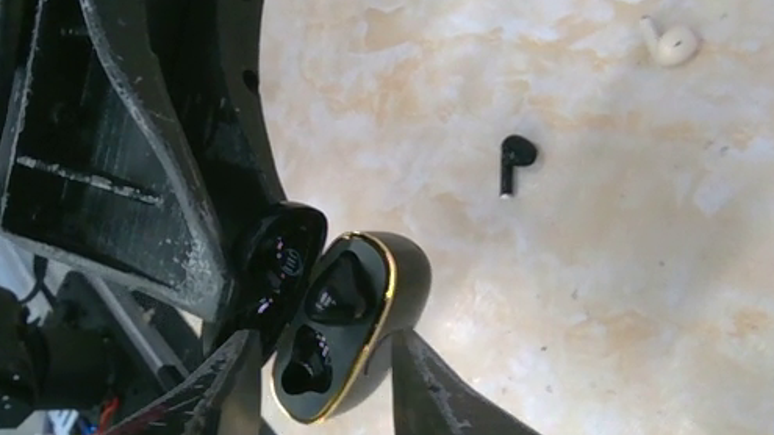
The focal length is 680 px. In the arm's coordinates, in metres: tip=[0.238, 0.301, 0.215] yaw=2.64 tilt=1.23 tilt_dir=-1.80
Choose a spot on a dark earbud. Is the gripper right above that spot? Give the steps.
Dark earbud: pixel (516, 147)
Spot straight below the gripper: (369, 350)
Error right in the picture ≈ -0.028 m (measured parallel to the ground, though from here the point appears right of the landing spot)
Error up in the picture ≈ 0.119 m
Picture right, in the arm's axes = (cos(yaw), sin(yaw)) = (cos(2.64), sin(2.64)) = (-0.877, 0.481)
Picture up, in the arm's axes = (-sin(yaw), cos(yaw)) = (-0.481, -0.877)
Move = error right × picture right + error up × picture up = -0.028 × (-0.877, 0.481) + 0.119 × (-0.481, -0.877) = (-0.033, -0.118) m
Target = tip + move = (0.238, 0.301) + (-0.033, -0.118) = (0.205, 0.183) m
Distance to move = √((-0.033)² + (-0.118)²) = 0.123 m
Lined up (within 0.02 m)? 0.123 ≥ 0.02, so no
